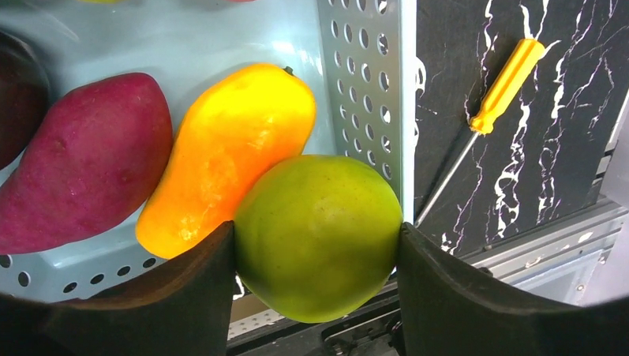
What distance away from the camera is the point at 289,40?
18.8cm

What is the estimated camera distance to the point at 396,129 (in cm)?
14.6

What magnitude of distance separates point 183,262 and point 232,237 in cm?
3.0

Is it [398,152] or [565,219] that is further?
[565,219]

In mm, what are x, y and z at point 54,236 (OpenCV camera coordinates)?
(-117, 26, 155)

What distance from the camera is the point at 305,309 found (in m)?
0.12

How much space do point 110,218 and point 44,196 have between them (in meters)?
0.03

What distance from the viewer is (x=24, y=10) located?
0.15 metres

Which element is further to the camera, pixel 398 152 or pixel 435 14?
pixel 435 14

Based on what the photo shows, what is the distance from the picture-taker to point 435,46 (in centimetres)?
22.1

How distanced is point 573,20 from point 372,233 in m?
0.25

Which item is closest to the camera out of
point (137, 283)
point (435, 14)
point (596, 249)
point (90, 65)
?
point (137, 283)

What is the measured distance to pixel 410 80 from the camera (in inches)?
5.16

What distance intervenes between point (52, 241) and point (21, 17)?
98 mm

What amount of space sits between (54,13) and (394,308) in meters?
0.34

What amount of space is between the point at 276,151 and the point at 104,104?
73 millimetres

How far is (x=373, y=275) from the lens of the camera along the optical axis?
126 millimetres

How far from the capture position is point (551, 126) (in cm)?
29.2

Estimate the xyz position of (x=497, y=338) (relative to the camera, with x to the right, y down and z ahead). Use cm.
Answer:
(3.1, 2.7, 5.7)

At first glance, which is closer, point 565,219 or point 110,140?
point 110,140

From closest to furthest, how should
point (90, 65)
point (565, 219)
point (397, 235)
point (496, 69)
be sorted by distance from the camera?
point (397, 235), point (90, 65), point (496, 69), point (565, 219)

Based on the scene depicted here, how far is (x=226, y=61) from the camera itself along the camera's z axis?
18.4cm

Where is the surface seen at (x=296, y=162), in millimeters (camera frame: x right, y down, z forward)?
(-7, -6, 137)
